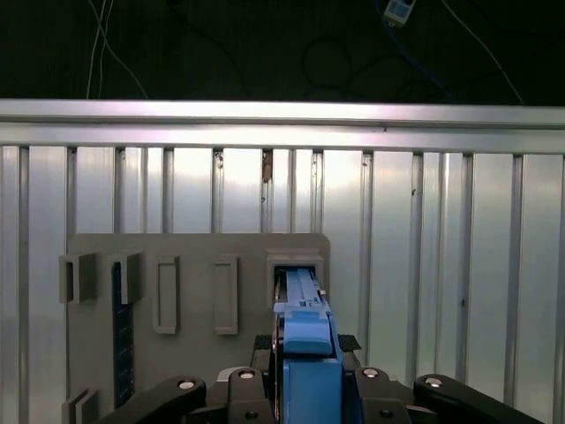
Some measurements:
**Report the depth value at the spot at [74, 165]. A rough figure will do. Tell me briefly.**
0.29 meters from the camera.

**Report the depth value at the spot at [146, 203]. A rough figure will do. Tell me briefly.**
0.28 meters from the camera.

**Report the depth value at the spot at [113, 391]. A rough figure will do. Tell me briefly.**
0.25 meters from the camera.

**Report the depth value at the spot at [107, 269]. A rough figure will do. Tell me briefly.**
0.28 meters from the camera.

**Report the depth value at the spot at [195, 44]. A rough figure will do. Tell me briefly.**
1.10 meters from the camera.

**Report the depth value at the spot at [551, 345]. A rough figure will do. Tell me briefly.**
0.28 meters from the camera.

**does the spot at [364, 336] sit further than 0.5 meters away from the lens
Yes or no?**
no

